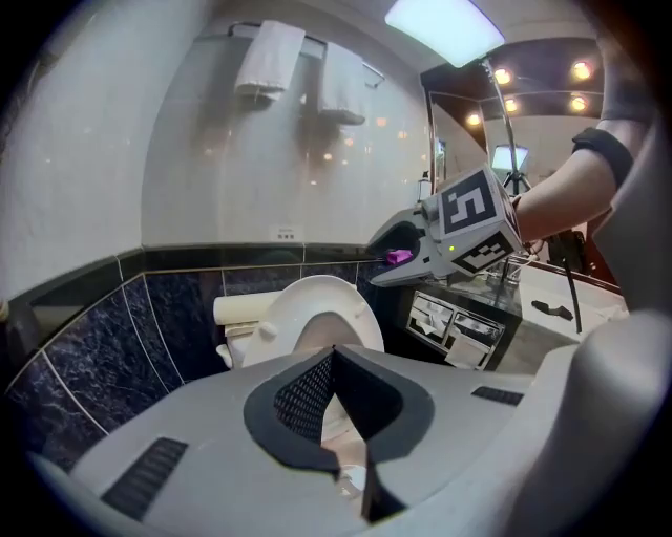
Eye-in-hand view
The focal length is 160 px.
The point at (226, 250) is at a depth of 37 centimeters.
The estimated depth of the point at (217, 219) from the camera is 35 centimeters.
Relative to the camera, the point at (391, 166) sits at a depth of 58 centimeters.
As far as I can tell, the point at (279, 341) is 27 centimeters from the camera.
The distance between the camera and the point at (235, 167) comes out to 33 centimeters.
